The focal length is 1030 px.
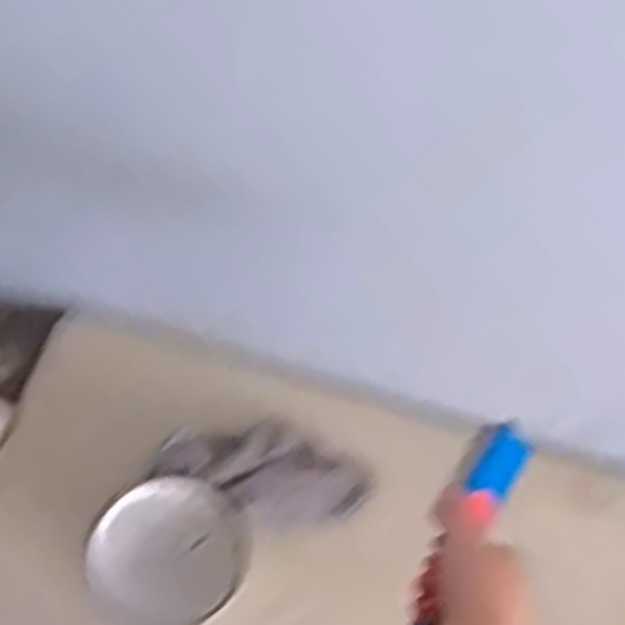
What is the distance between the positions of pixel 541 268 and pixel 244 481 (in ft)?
1.234

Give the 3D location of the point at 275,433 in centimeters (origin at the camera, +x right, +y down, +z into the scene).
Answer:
(-3.5, 11.3, 95.3)

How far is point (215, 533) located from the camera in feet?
2.945

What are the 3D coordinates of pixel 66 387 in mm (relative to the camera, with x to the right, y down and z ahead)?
(-238, 72, 989)

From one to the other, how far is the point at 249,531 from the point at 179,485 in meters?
0.076

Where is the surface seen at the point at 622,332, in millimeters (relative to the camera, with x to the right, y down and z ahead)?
(296, 19, 989)

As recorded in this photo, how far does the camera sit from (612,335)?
3.258 feet

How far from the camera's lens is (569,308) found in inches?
39.78

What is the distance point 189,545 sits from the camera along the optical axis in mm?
890

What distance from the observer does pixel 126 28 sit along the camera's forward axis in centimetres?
141.1

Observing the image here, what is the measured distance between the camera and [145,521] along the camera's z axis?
871 mm

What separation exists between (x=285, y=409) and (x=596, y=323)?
1.022ft

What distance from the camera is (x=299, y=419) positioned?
0.998m

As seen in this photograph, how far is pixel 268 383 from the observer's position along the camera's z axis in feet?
3.317

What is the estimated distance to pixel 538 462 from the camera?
0.981 m

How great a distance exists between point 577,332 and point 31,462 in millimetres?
537
